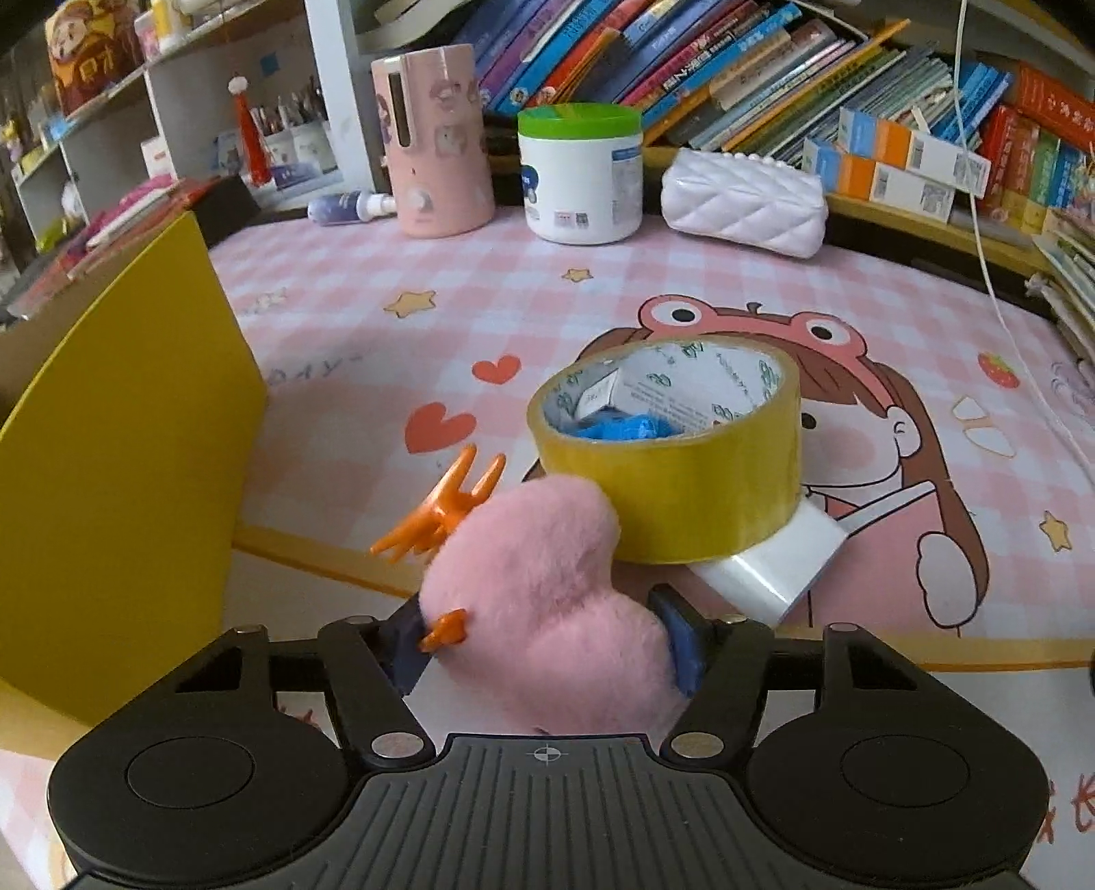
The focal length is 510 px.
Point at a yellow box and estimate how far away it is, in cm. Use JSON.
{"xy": [135, 393], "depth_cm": 13.7}
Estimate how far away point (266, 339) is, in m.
0.309
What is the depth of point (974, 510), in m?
0.180
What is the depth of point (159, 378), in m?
0.153
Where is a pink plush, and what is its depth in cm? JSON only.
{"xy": [572, 656], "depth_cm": 11.1}
